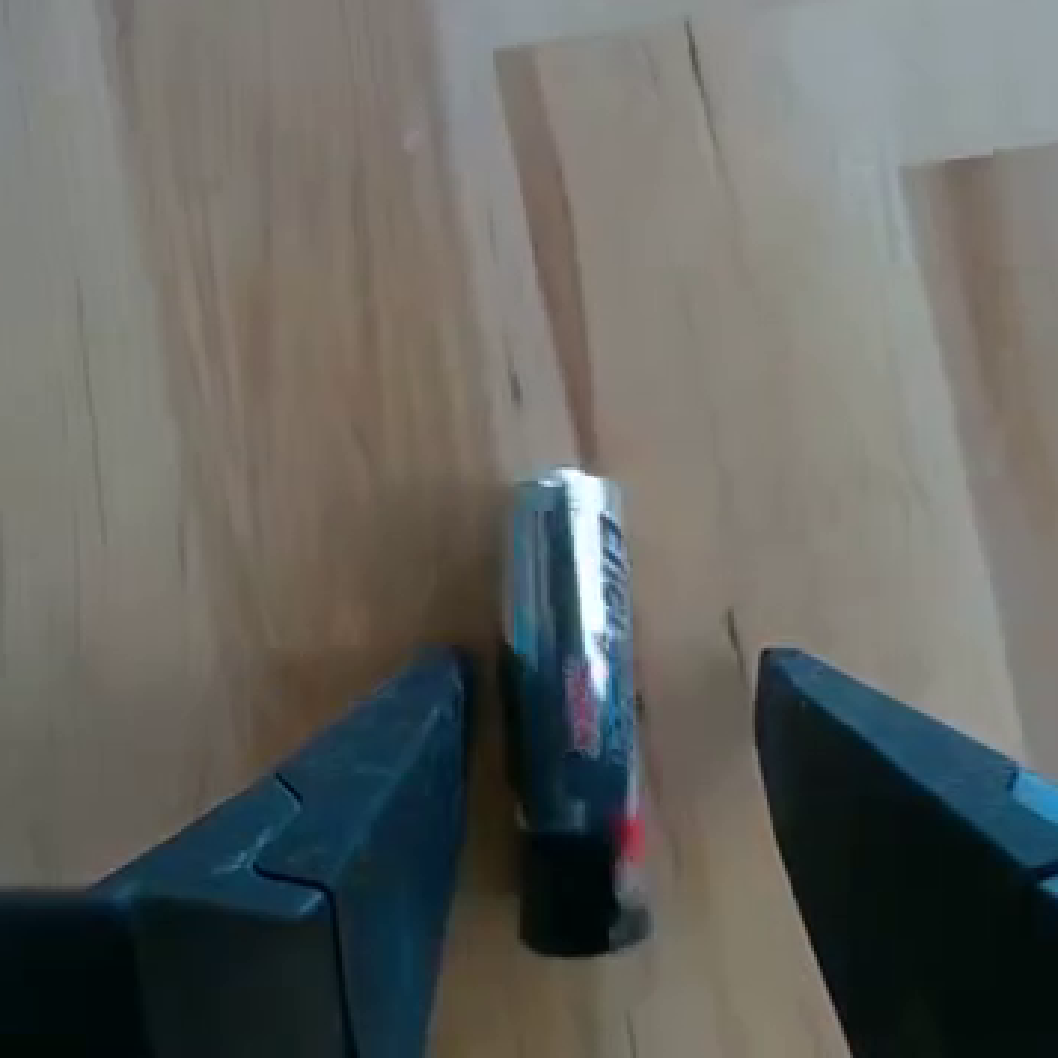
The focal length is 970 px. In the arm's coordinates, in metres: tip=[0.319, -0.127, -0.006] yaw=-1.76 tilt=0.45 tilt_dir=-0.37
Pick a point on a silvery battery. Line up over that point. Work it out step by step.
Silvery battery: pixel (572, 702)
Going straight down, the gripper lands at: (624, 686)
Error right in the picture ≈ -0.007 m
Error up in the picture ≈ -0.001 m
Picture right, in the arm's axes = (cos(yaw), sin(yaw)) = (cos(-1.76), sin(-1.76)) = (-0.188, -0.982)
Picture up, in the arm's axes = (-sin(yaw), cos(yaw)) = (0.982, -0.188)
Move = error right × picture right + error up × picture up = -0.007 × (-0.188, -0.982) + (-0.001) × (0.982, -0.188) = (0.000, 0.007) m
Goal = tip + move = (0.319, -0.127) + (0.000, 0.007) = (0.319, -0.120) m
Distance to move = √(0.000² + 0.007²) = 0.007 m
Lined up to begin with (within 0.02 m)? 0.007 < 0.02, so yes
